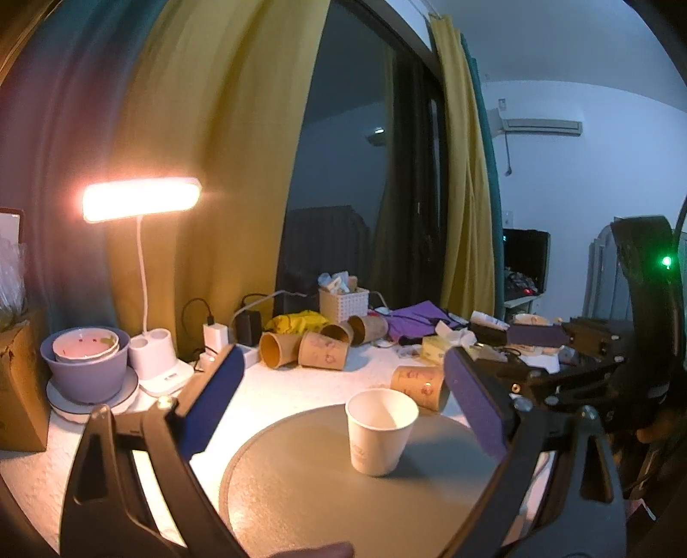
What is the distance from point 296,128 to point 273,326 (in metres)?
0.439

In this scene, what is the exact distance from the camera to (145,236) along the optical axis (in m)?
0.329

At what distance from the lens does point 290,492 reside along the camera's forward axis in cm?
19.3

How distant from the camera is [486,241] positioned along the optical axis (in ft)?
3.820

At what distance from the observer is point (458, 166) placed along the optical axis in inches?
43.22

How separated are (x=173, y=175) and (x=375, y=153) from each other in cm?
106.6

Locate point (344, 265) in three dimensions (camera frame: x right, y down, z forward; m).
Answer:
(0.014, -0.050, 1.070)

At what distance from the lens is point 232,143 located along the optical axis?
421mm

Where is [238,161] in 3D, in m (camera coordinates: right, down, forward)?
(-0.193, -0.219, 0.436)

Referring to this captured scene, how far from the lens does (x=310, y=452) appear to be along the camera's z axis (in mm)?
259

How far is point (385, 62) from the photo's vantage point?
1152mm

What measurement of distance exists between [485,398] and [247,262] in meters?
0.498

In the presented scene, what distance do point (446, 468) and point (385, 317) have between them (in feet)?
1.618

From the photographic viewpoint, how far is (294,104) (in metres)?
0.465

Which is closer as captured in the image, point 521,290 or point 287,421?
point 287,421

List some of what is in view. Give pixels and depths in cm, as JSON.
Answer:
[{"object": "round grey mat", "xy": [300, 494], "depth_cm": 19.2}, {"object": "white paper cup", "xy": [380, 431], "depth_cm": 20.1}]

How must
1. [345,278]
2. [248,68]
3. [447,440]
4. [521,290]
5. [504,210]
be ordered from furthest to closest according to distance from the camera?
[504,210]
[521,290]
[345,278]
[248,68]
[447,440]

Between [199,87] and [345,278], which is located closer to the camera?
[199,87]
